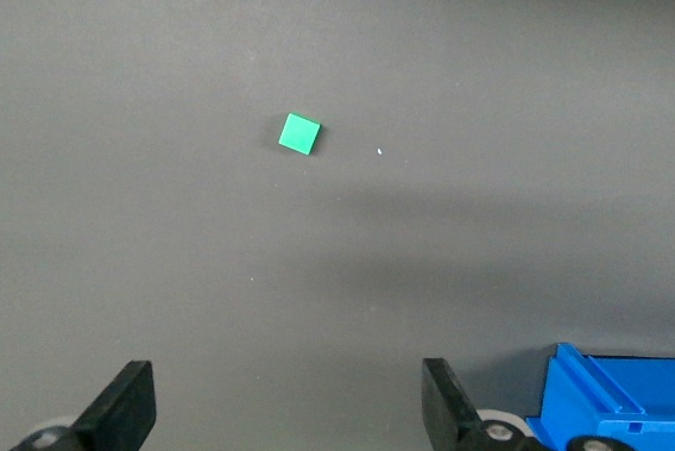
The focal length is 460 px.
The axial distance from the jaws to the green cube is 14 inches.
The end-effector-frame vertical offset from the gripper line to the green cube comes out to 5 inches up.
